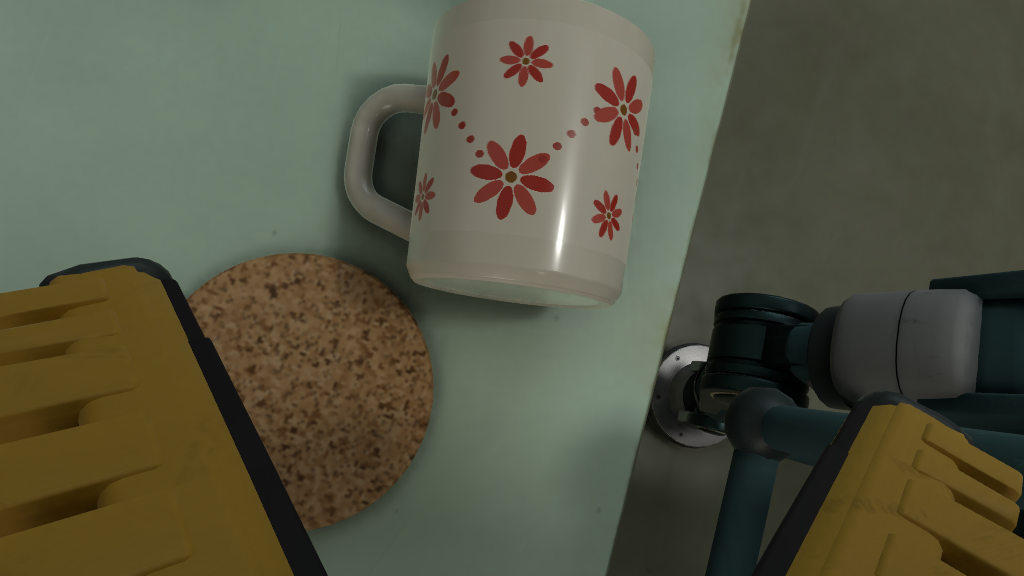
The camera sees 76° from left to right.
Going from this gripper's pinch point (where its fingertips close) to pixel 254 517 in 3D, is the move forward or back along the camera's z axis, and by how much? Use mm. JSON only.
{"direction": "back", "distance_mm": 50}

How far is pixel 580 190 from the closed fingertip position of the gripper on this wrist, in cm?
9.2

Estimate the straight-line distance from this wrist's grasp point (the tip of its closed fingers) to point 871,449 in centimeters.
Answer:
5.6

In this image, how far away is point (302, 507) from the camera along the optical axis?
233mm

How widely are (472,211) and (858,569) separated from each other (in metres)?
0.138

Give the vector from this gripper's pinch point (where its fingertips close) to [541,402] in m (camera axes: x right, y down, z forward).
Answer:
(0.011, 0.025, 0.140)

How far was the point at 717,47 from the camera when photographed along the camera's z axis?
0.287 m

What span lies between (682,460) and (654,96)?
434mm

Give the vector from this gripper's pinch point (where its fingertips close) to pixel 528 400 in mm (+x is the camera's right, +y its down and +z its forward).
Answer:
(6, 25, 140)

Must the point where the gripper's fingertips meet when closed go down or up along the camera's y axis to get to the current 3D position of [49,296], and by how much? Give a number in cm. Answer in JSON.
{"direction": "up", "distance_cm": 1.8}

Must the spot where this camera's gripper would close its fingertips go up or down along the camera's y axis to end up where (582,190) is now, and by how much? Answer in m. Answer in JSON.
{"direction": "up", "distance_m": 0.048}

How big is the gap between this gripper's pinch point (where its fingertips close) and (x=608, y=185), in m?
0.100

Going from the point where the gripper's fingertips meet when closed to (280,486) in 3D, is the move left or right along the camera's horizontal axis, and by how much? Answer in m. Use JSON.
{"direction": "left", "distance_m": 0.026}

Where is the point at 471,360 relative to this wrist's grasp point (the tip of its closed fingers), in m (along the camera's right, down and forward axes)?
(-0.016, 0.009, 0.137)

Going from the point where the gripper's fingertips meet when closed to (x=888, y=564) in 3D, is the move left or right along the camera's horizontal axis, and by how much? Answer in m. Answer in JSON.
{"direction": "right", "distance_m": 0.043}

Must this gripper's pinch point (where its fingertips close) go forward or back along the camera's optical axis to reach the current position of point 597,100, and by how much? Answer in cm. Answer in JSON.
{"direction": "forward", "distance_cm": 7.8}

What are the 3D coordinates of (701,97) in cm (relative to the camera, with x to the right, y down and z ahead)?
(8.2, -8.2, 28.3)

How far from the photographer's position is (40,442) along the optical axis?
67mm

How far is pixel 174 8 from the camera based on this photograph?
24.9 centimetres

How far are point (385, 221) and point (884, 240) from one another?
0.624 m
